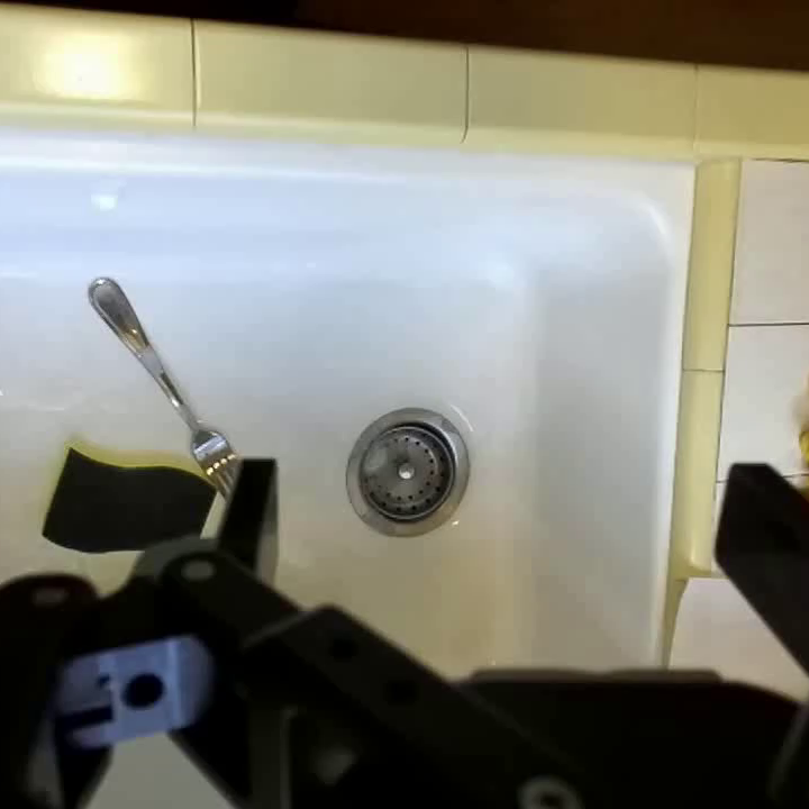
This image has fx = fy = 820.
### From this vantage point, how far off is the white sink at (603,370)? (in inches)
roughly 25.3 inches

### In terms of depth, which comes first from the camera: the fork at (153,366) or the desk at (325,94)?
the desk

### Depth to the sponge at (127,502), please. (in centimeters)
roughly 64.2 centimeters

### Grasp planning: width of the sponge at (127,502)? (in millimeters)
roughly 70 millimeters

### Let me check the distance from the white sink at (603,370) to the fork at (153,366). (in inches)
roughly 13.7 inches

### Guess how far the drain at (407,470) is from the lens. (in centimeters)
roughly 71.0 centimeters

